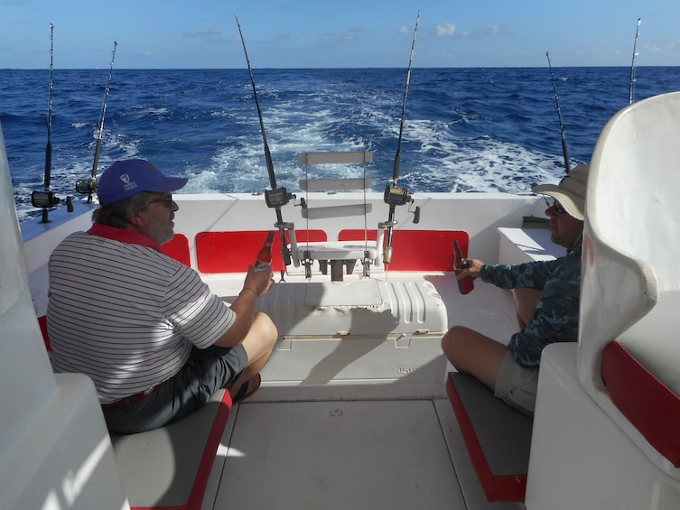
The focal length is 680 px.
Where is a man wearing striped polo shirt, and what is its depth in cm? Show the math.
Position in the image: (150, 310)
Edges: (98, 183), (196, 408)
Apparent size = sqrt((196 - 98)^2 + (408 - 183)^2) = 245 px
Real size ≈ 73.2 cm
Depth = focal length * real size / apparent size = 680 * 73.2 / 245 = 203.2 cm
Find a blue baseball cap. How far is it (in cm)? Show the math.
Position in the image: (134, 180)
Edges: (97, 185), (188, 179)
Apparent size = sqrt((188 - 97)^2 + (185 - 179)^2) = 91 px
Real size ≈ 28.7 cm
Depth = focal length * real size / apparent size = 680 * 28.7 / 91 = 214.5 cm
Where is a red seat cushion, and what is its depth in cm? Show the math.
Position in the image: (417, 247)
Edges: (338, 239), (467, 253)
Apparent size = sqrt((467 - 338)^2 + (253 - 239)^2) = 130 px
Real size ≈ 76.4 cm
Depth = focal length * real size / apparent size = 680 * 76.4 / 130 = 399.6 cm
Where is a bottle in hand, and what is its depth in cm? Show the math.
Position in the image: (460, 267)
Edges: (454, 241), (467, 292)
Apparent size = sqrt((467 - 454)^2 + (292 - 241)^2) = 53 px
Real size ≈ 21.3 cm
Depth = focal length * real size / apparent size = 680 * 21.3 / 53 = 273.3 cm
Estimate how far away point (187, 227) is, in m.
3.93
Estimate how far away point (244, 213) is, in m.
3.94
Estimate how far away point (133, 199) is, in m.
2.11
